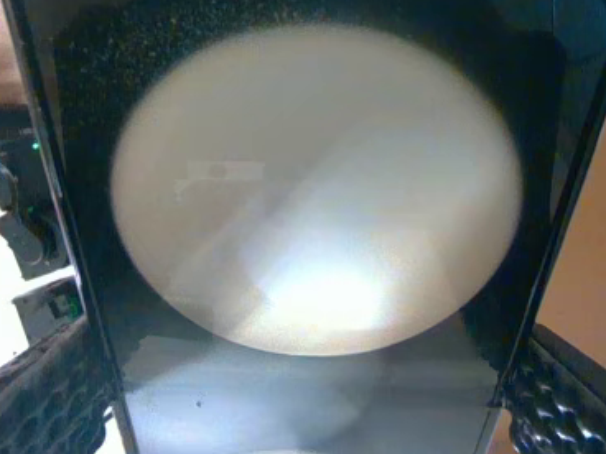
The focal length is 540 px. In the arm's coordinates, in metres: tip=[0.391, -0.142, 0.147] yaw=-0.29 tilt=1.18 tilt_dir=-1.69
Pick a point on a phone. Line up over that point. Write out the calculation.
Phone: at (318, 160)
Where the gripper would land: (313, 349)
Gap right in the image ~ 0.014 m
Gap up in the image ~ 0.025 m
Image right, in the arm's axes = (cos(yaw), sin(yaw)) = (cos(-0.29), sin(-0.29)) = (0.958, -0.286)
Image up, in the arm's axes = (-sin(yaw), cos(yaw)) = (0.286, 0.958)
Move = gap right * image right + gap up * image up = 0.014 * (0.958, -0.286) + 0.025 * (0.286, 0.958) = (0.021, 0.020) m
New position = tip + move = (0.391, -0.142) + (0.021, 0.020) = (0.412, -0.122) m
Distance to move = sqrt(0.021**2 + 0.020**2) = 0.029 m
Lined up to begin with (within 0.02 m)? 0.029 >= 0.02, so no
